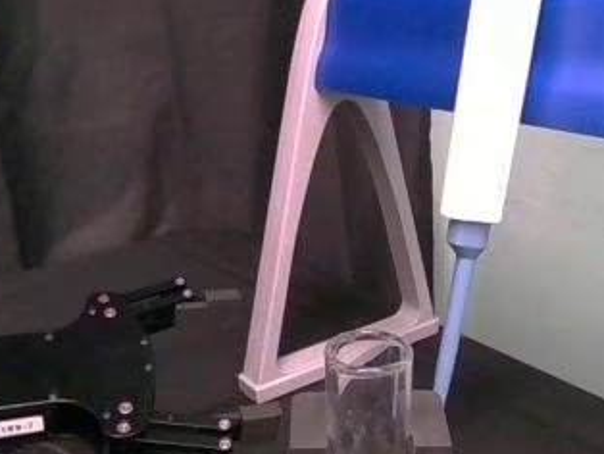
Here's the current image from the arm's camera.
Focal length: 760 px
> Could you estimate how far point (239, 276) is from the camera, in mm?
722 millimetres
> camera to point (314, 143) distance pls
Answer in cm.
49.3 centimetres
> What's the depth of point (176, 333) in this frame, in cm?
62.3 centimetres
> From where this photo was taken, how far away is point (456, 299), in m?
0.358 metres
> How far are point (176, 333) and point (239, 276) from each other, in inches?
4.6 inches
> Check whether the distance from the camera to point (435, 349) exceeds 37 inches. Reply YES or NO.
NO
